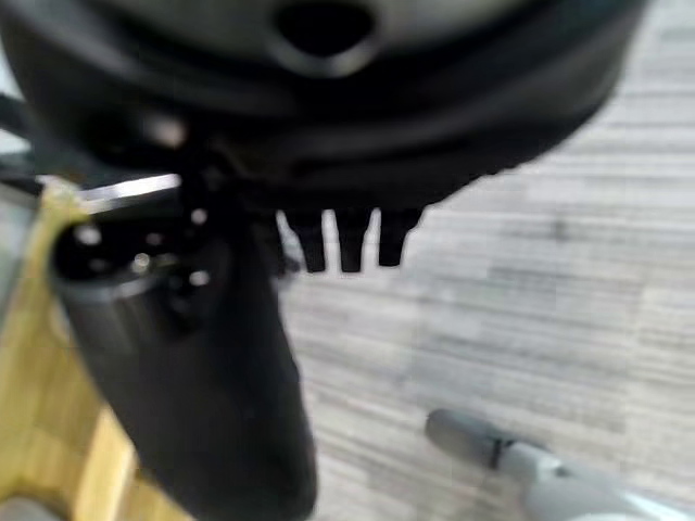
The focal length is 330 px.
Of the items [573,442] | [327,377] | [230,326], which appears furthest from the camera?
[327,377]

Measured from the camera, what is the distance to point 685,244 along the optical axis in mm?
464

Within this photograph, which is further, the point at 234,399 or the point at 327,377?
the point at 327,377

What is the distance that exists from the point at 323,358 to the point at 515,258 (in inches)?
15.93

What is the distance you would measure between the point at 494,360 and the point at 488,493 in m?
0.198

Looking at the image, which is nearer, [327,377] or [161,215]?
[161,215]

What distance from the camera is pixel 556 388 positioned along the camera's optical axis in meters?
0.501

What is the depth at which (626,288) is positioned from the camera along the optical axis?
0.495 metres

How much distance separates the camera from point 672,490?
1.356ft

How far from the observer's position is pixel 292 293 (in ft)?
2.377

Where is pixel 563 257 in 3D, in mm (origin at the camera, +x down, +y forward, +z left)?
(-23, 542, -356)

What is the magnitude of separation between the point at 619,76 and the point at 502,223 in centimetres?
58.8

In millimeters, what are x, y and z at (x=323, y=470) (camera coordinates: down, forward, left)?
(372, 609, 46)

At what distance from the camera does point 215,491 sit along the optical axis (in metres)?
0.085

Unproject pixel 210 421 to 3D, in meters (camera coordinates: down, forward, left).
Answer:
(0.033, 0.073, 0.031)

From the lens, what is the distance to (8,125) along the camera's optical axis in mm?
296

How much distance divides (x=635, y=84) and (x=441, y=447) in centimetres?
67.9

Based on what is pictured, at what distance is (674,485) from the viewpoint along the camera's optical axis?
16.29 inches

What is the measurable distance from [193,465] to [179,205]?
0.204 ft

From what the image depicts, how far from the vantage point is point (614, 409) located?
0.464 meters

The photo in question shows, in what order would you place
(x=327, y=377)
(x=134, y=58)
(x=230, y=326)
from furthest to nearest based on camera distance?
(x=327, y=377) > (x=230, y=326) > (x=134, y=58)

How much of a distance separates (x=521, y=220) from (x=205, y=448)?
0.622 m

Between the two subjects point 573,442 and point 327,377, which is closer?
point 573,442
